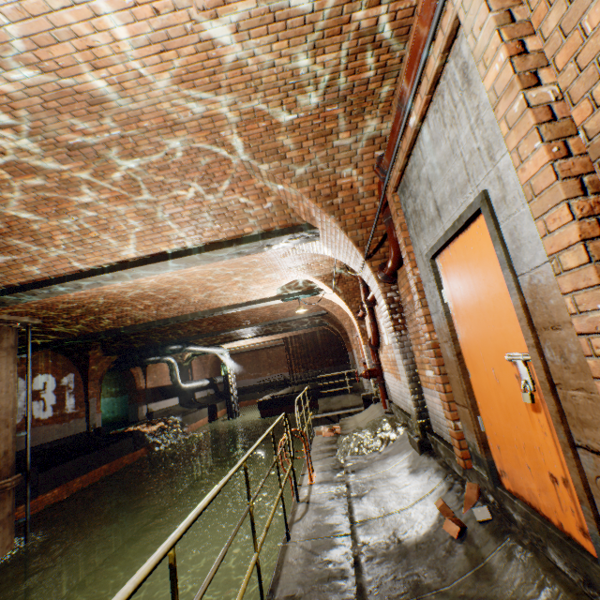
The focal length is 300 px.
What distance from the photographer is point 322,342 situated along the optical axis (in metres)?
24.6

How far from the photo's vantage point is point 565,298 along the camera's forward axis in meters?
1.39

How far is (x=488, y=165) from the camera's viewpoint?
1.87m

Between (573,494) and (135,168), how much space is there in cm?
503

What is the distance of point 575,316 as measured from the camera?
1.35 meters

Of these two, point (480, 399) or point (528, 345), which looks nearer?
point (528, 345)

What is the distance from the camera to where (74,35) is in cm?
222

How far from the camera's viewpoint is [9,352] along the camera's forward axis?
8336 millimetres

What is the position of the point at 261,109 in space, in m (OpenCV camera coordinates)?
(-0.42, -2.08, 3.26)

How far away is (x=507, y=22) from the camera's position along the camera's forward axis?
1.49m

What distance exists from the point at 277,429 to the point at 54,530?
13.1m

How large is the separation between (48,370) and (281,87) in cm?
1669

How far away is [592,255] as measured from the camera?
124 centimetres

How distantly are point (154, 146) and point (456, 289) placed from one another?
11.9ft

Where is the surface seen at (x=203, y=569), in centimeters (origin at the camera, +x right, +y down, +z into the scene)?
(-394, 1104, 1229)

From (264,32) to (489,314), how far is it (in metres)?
2.90

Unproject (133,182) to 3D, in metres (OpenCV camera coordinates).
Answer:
(-2.22, -1.57, 4.00)

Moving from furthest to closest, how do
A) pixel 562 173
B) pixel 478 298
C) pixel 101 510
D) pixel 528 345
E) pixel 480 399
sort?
pixel 101 510, pixel 480 399, pixel 478 298, pixel 528 345, pixel 562 173

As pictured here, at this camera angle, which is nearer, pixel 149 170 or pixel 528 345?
pixel 528 345

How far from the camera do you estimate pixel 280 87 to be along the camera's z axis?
10.0ft

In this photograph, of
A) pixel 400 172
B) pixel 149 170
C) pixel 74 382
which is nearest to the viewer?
pixel 400 172

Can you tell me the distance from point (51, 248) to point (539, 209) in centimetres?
637
